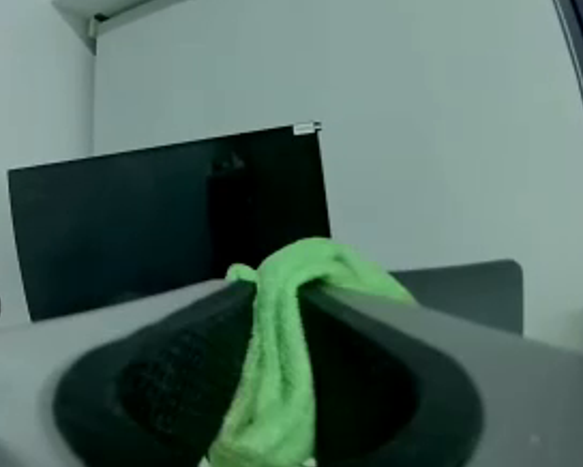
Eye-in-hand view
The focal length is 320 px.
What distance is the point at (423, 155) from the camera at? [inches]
24.2 in
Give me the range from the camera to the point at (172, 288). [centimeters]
43.1 cm
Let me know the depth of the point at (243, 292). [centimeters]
11.7 cm
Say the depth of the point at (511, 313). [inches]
16.9 in
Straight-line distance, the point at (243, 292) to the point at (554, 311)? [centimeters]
74.6 cm
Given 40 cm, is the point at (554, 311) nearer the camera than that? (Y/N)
N
